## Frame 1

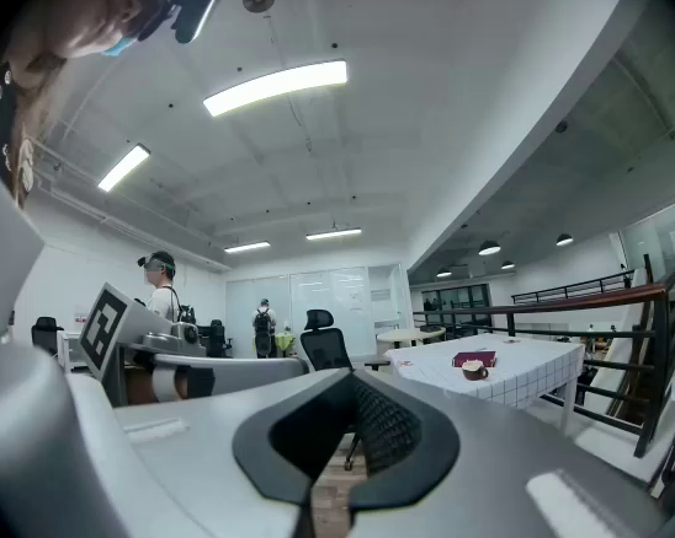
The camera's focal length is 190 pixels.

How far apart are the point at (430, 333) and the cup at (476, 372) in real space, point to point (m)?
1.67 meters
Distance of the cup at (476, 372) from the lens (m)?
0.59 meters
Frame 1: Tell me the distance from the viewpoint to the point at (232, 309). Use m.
5.10 meters
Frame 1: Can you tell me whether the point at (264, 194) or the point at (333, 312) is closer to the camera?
the point at (264, 194)
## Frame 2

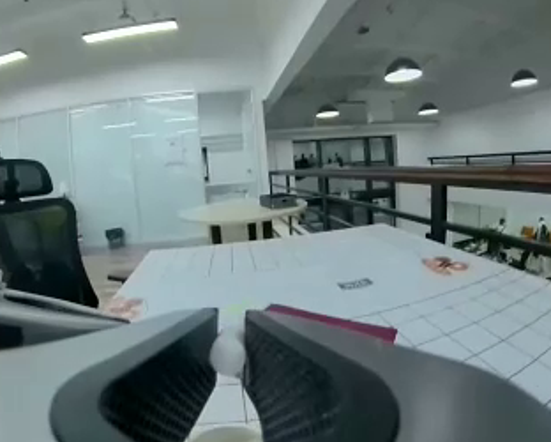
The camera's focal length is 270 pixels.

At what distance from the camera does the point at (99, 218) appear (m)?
3.69 meters
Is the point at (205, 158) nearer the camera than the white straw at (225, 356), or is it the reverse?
the white straw at (225, 356)
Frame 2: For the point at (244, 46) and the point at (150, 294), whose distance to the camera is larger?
the point at (244, 46)
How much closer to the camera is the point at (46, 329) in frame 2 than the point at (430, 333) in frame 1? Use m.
2.00 meters
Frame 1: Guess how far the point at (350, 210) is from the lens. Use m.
4.36 meters
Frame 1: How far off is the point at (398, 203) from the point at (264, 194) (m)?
3.02 meters
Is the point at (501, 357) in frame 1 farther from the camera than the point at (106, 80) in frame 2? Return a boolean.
false
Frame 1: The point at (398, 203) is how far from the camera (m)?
4.14 meters
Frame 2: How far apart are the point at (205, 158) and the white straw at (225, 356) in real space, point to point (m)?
4.39 meters
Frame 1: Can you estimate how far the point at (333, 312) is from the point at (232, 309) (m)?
3.05 meters
